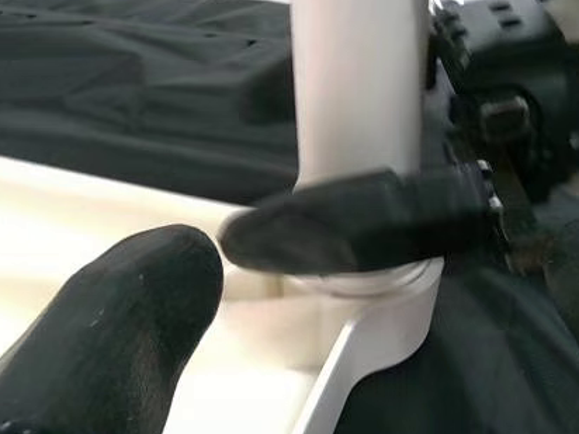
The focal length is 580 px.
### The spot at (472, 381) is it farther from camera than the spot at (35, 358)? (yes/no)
Yes.

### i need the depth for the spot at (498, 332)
205 millimetres.

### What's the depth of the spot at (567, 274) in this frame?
88 millimetres.

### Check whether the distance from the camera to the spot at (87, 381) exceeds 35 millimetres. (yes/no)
Yes.

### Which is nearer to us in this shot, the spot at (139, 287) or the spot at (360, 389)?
The spot at (139, 287).

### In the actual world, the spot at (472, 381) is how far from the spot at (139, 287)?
146 millimetres.

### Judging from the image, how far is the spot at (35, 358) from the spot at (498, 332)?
179 millimetres.

